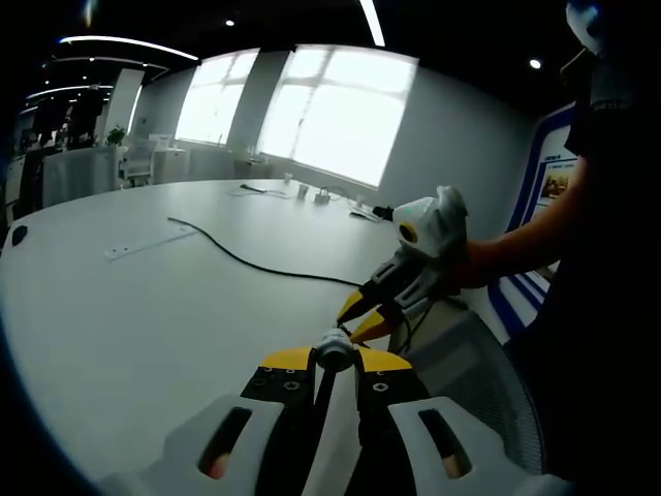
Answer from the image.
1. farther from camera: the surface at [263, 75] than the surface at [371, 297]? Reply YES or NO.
YES
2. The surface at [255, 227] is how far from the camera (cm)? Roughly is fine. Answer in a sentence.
The depth is 71 cm.
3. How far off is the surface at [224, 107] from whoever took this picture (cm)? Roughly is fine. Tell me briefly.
Around 273 cm.
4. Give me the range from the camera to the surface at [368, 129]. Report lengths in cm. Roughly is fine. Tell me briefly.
Roughly 225 cm from the viewpoint.
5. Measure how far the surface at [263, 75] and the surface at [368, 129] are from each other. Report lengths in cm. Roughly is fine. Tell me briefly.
191 cm or so.
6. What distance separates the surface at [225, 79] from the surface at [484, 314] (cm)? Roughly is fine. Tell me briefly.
Looks like 498 cm.
